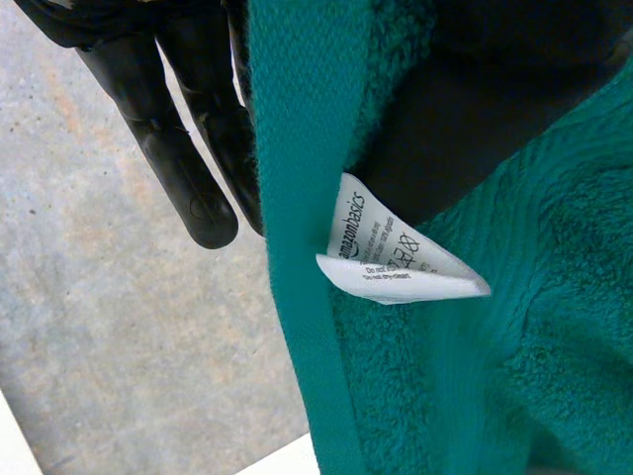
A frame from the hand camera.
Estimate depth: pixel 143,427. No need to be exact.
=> Roughly 55 cm.
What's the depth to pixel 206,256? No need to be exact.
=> Roughly 58 cm.
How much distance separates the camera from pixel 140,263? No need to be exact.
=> Roughly 56 cm.
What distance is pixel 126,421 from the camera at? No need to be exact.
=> Roughly 55 cm.
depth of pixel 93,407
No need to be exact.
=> Roughly 54 cm.
